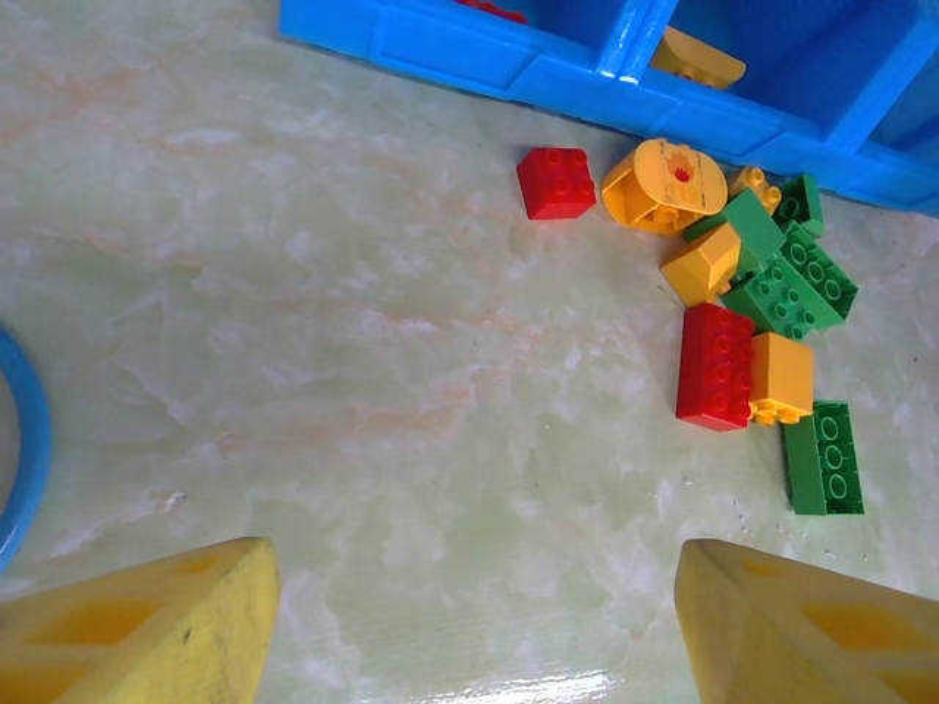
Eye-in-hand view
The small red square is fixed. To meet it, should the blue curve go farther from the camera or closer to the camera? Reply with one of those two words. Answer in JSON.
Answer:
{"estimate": "farther"}
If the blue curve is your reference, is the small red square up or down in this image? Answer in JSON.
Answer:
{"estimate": "up"}
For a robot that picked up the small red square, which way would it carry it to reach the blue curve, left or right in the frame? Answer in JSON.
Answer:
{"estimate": "left"}
